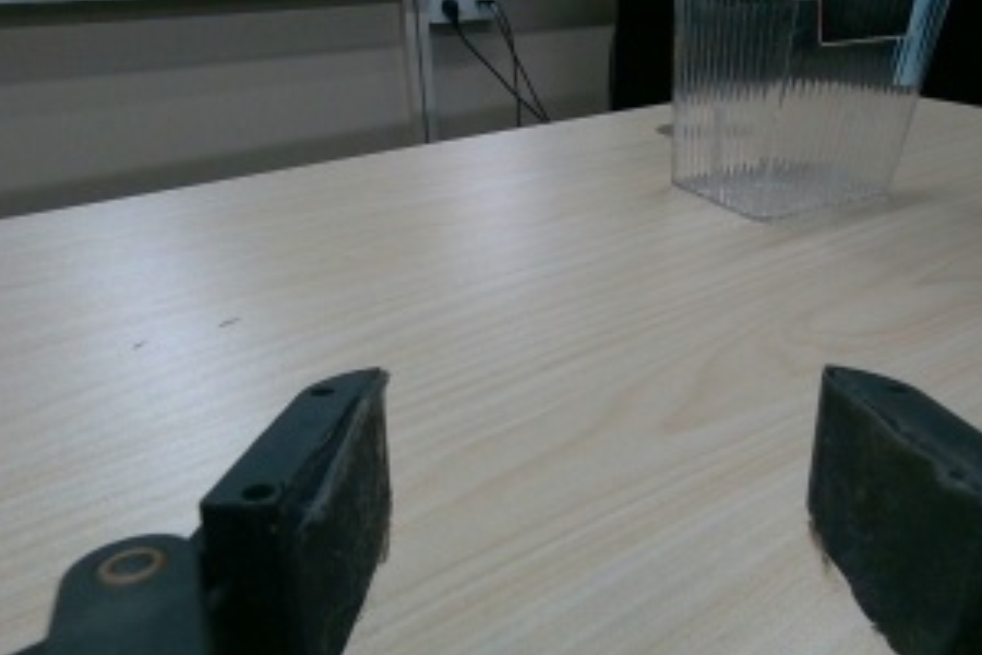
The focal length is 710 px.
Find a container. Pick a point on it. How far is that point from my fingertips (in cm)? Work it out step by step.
Where the fingertips would meet: at (607, 411), depth ~ 11.4 cm
Container: at (793, 96), depth ~ 32.8 cm
Forward = object depth - fingertip depth = 32.8 - 11.4 = 21.4 cm
Right of the fingertips ~ 10.5 cm
Down from the fingertips ~ -13.1 cm
Straight-line distance = sqrt(forward**2 + right**2 + down**2) = sqrt(21.4**2 + 10.5**2 + (-13.1)**2) = 27.2 cm
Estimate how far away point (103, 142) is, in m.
1.312
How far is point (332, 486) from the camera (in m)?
0.077
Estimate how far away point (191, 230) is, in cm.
36.1
